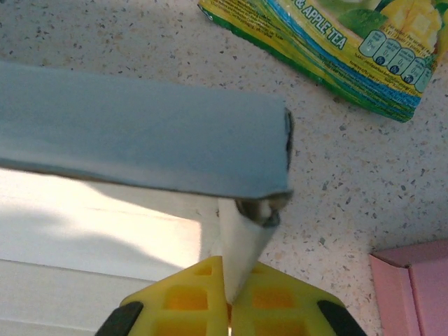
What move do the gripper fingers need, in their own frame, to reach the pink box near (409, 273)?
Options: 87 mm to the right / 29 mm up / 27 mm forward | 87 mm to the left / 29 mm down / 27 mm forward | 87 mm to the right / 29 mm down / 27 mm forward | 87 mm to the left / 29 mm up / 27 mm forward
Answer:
87 mm to the right / 29 mm down / 27 mm forward
